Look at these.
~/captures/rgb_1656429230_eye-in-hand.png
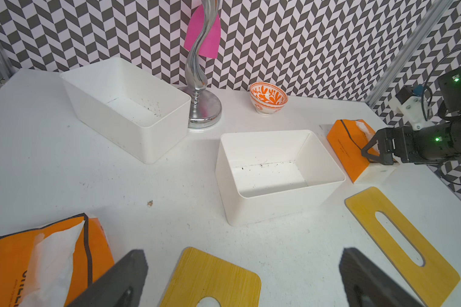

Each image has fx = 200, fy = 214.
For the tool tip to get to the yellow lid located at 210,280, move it 0.035 m to the left, 0.216 m down and 0.115 m forward.
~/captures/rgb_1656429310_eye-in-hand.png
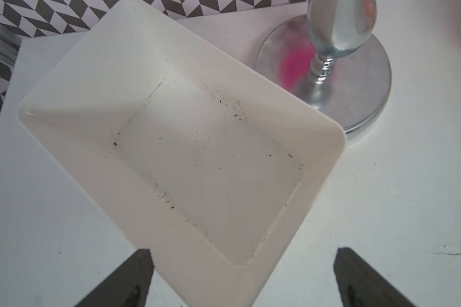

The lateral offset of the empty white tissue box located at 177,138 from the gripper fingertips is 0.068 m to the left.
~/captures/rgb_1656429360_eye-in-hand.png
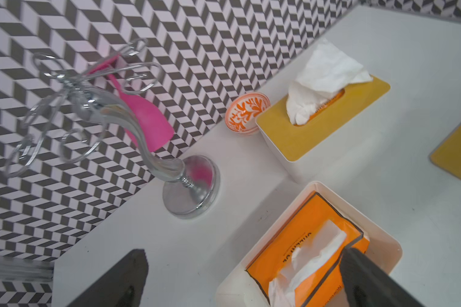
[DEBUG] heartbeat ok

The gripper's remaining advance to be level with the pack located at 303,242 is 0.129 m.
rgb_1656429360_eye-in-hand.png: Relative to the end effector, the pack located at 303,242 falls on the right.
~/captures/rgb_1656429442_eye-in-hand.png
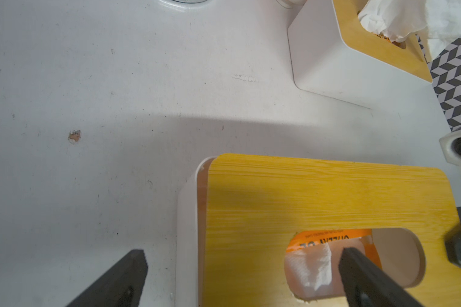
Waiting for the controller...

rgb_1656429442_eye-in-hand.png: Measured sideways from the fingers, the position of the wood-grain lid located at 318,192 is 0.059 m to the right.
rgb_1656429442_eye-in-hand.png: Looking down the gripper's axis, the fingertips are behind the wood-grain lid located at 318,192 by 0.050 m.
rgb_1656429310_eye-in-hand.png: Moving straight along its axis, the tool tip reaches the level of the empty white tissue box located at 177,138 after 0.158 m.
